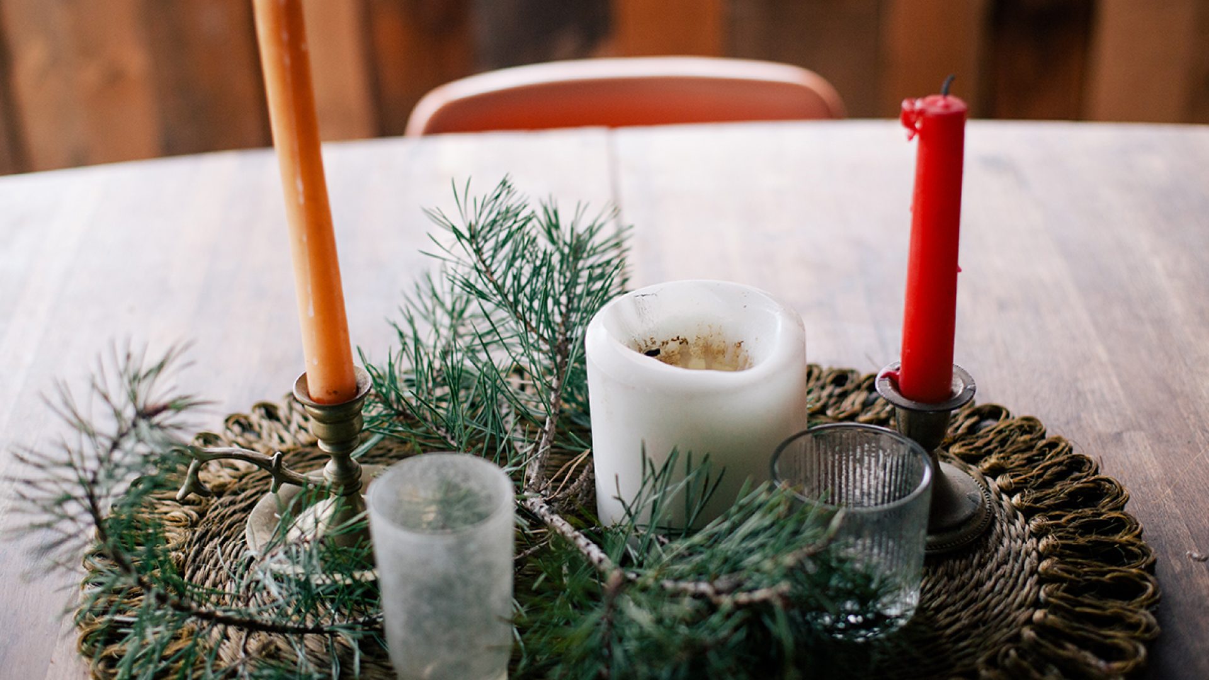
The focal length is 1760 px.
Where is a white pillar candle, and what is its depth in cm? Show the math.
Pixel: (692, 387)
Edges: (595, 467), (786, 308)
Apparent size = sqrt((786 - 595)^2 + (467 - 308)^2) = 249 px
True size: about 9.1 cm
Depth = focal length * true size / apparent size = 1760 * 9.1 / 249 = 64.3 cm
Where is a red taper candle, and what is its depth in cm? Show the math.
Pixel: (932, 246)
Edges: (925, 401), (949, 77)
Apparent size = sqrt((949 - 925)^2 + (401 - 77)^2) = 325 px
True size: about 11.6 cm
Depth = focal length * true size / apparent size = 1760 * 11.6 / 325 = 62.8 cm
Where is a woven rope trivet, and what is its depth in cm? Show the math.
Pixel: (965, 612)
Edges: (87, 561), (1153, 561)
Apparent size = 1153 - 87 = 1066 px
True size: about 40.2 cm
Depth = focal length * true size / apparent size = 1760 * 40.2 / 1066 = 66.4 cm
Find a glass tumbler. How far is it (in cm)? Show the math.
Pixel: (864, 518)
Edges: (843, 424), (891, 629)
Apparent size = sqrt((891 - 843)^2 + (629 - 424)^2) = 211 px
True size: about 7.3 cm
Depth = focal length * true size / apparent size = 1760 * 7.3 / 211 = 60.9 cm
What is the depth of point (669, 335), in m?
0.69
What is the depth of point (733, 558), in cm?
57.8
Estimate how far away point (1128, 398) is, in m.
0.81
